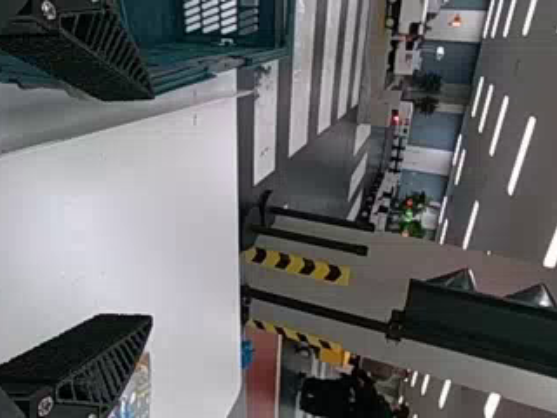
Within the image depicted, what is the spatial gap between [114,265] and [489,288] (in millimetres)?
2700

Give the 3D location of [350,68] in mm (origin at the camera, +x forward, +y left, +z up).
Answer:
(5191, -1009, 1952)

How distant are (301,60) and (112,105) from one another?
3054 mm

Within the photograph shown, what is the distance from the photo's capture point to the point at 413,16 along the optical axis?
6.364 metres

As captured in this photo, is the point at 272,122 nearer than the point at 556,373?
No

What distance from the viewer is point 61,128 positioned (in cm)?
37.0

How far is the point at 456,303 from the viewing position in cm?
170.9

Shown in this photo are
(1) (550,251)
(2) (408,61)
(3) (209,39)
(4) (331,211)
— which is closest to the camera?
(3) (209,39)

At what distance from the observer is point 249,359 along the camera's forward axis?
3.158 m

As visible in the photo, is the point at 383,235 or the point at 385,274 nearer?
the point at 385,274

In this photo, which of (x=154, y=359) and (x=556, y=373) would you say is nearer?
(x=154, y=359)

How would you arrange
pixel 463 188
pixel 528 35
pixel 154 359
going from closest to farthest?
pixel 154 359 < pixel 528 35 < pixel 463 188

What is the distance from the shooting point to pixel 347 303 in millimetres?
2717

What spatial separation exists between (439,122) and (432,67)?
2090 mm

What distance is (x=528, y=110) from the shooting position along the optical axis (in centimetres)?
584.4

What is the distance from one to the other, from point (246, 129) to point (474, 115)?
10.869 meters

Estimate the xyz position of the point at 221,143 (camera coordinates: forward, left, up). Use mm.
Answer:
(685, 101, 118)

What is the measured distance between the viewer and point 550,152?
4.499m

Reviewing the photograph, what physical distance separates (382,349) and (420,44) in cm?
820.5

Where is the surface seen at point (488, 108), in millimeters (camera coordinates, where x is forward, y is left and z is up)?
(9113, -5223, 2496)

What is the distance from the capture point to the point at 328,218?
9.797 feet

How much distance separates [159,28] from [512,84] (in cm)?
859.7

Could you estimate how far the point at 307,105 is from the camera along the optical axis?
11.972ft
